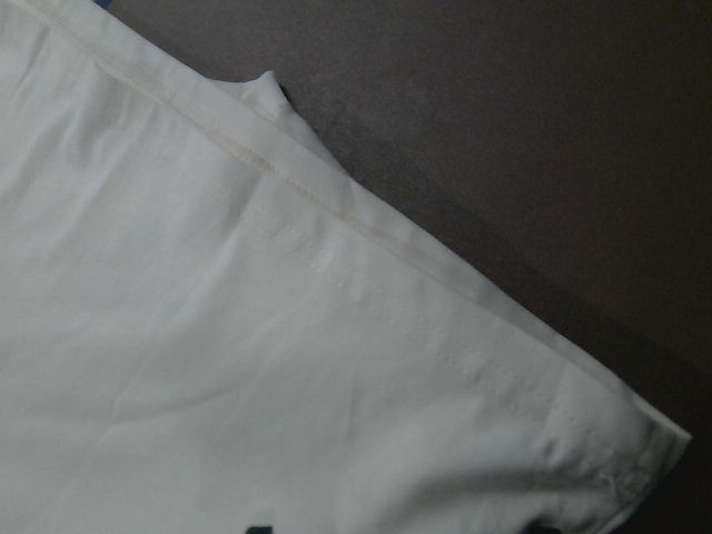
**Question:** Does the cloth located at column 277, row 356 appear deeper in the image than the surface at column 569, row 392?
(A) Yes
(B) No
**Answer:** A

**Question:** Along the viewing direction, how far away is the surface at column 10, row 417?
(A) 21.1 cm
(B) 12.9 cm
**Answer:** A

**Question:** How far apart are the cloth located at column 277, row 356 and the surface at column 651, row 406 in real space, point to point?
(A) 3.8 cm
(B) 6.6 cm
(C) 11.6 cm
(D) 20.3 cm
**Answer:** C

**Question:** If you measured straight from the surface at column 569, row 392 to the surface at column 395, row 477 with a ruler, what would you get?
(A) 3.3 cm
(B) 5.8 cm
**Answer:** B

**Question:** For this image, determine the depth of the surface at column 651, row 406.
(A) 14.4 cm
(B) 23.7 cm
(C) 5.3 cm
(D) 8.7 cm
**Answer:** A

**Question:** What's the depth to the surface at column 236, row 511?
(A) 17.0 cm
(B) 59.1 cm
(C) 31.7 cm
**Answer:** A

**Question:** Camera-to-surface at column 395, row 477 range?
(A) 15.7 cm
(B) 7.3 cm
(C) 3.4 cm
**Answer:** A

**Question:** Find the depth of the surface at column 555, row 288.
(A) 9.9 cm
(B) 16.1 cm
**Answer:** B

